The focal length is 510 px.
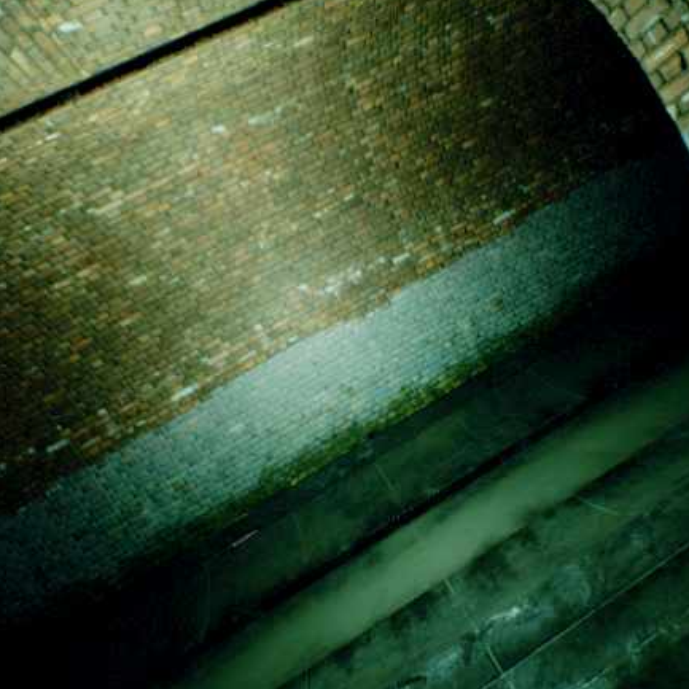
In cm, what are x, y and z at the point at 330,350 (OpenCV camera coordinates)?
(-16, 10, 702)

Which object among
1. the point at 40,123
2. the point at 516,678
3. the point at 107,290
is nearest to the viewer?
the point at 516,678

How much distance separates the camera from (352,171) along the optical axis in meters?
6.61

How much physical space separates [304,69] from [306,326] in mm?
3023

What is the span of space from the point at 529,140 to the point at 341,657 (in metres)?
6.76

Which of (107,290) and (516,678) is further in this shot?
(107,290)

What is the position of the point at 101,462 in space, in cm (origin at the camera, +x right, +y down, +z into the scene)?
(-304, 151, 681)

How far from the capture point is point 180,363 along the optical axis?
6.83 metres

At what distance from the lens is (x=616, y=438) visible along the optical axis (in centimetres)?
473

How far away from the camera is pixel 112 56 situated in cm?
411

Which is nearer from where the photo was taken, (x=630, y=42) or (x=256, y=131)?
(x=630, y=42)

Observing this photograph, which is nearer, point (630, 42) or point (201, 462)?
point (630, 42)

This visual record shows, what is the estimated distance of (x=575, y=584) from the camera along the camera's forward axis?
2.55 metres

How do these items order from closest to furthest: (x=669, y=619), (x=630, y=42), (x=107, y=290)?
(x=669, y=619) → (x=630, y=42) → (x=107, y=290)

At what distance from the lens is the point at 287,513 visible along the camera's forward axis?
6.79 meters

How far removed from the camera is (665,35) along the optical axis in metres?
2.39

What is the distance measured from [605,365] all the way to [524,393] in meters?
1.10

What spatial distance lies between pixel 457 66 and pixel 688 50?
446cm

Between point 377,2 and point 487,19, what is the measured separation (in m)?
1.91

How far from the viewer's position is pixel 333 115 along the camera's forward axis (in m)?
6.08

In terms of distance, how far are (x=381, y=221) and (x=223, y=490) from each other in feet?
13.7

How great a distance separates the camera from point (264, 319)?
6.91 m

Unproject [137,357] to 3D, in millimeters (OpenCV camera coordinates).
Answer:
(-2554, 177, 6748)
